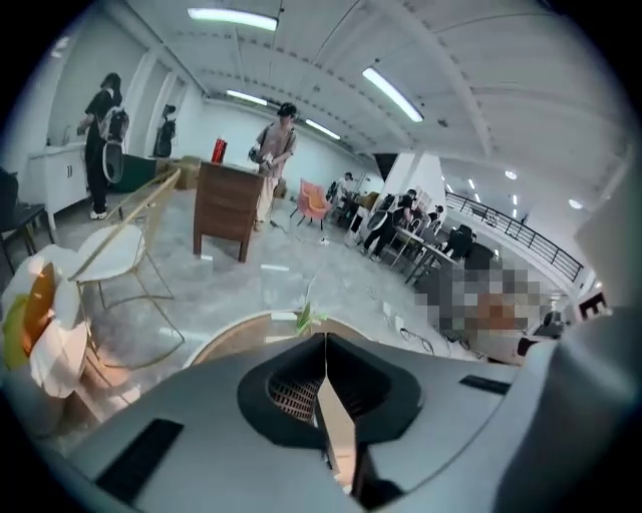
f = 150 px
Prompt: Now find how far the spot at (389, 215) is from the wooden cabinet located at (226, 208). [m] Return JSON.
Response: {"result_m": 2.49}

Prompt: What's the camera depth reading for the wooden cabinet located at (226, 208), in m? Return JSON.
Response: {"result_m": 0.98}

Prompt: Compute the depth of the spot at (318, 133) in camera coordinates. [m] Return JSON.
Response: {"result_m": 4.14}

